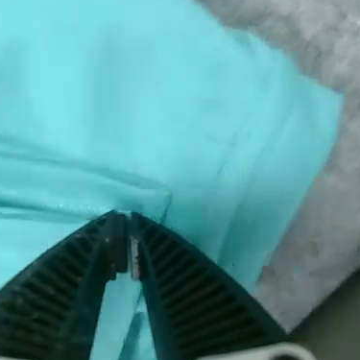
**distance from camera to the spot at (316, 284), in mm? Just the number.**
147

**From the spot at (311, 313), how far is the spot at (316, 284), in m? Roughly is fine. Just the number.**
0.01

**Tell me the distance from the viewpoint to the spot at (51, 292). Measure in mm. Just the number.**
96

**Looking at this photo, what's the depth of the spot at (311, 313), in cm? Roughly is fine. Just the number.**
15

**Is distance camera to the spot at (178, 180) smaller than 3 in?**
Nope.

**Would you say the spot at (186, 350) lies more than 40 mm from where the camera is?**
Yep.

